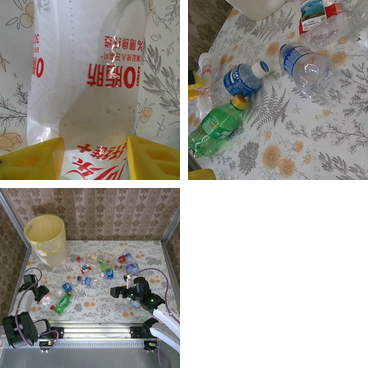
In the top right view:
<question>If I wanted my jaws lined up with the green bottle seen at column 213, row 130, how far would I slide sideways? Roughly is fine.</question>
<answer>Roughly 18 centimeters left for the green bottle seen at column 213, row 130.</answer>
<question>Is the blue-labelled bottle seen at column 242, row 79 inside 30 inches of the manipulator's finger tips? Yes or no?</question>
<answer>yes</answer>
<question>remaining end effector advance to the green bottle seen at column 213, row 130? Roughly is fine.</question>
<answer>Approx. 24 centimeters.</answer>
